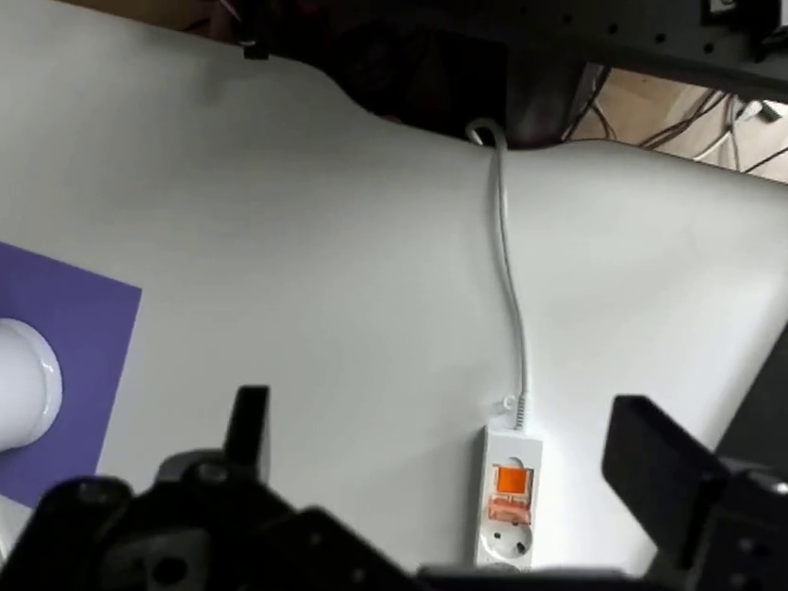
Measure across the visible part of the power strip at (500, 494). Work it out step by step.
Physical span ≈ 4.6 cm
Edges: (479, 493), (536, 498)
Span in pixels = √((536 − 479)² + (498 − 493)²) = 57 px
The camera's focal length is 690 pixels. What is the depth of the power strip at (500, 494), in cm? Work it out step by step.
Depth = focal length × physical span / span in pixels = 690 × 4.6 / 57 = 55.7 cm
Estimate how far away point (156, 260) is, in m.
0.676
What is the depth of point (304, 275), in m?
0.639
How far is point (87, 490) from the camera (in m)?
0.108
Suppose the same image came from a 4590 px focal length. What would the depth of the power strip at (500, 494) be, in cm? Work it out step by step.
Depth = focal length × physical span / span in pixels = 4590 × 4.6 / 57 = 370.4 cm
